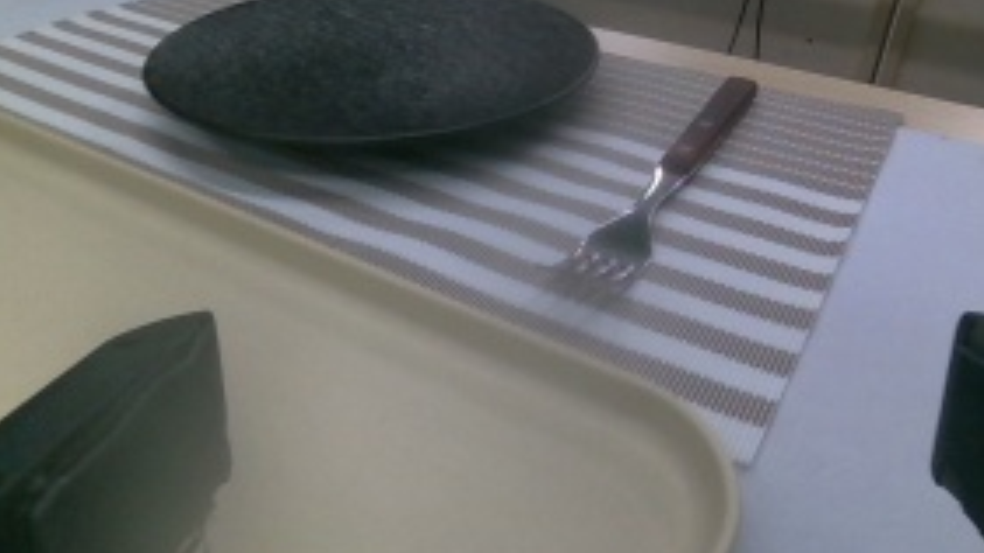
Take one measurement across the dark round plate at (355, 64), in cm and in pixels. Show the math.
True size ≈ 19.9 cm
Opposite edges: (145, 64), (593, 64)
Size in pixels = 593 − 145 = 448 px
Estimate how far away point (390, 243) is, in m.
0.262
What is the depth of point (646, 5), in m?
1.483
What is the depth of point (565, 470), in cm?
18.0
